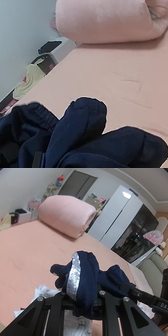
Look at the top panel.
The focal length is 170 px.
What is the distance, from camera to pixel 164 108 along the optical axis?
1.704ft

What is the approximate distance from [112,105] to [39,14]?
77.69 inches

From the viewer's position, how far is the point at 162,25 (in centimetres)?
77.6

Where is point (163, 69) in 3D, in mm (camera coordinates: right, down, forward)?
(321, -66, 655)

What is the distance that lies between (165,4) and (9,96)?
1.92 metres

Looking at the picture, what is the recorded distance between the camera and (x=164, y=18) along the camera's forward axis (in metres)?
0.79

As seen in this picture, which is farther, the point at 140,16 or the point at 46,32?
the point at 46,32

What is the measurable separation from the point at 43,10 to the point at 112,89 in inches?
76.17

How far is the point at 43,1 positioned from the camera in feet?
7.08

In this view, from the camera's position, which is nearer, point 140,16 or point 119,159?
point 119,159

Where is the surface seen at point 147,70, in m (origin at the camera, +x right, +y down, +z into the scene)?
(0.263, -0.063, 0.690)

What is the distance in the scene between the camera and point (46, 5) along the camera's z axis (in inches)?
86.69

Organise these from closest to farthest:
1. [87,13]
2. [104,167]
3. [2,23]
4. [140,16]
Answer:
[104,167] → [140,16] → [87,13] → [2,23]

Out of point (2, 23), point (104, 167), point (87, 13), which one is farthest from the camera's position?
point (2, 23)

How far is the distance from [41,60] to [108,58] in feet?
4.54

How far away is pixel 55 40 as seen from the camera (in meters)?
2.31

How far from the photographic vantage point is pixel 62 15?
3.019 feet

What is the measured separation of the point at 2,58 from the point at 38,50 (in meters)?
0.50

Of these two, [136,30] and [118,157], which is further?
[136,30]

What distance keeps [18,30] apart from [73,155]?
2.20m

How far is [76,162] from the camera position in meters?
0.09

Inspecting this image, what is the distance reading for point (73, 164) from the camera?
0.306ft

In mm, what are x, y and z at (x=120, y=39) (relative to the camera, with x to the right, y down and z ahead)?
(176, -215, 801)
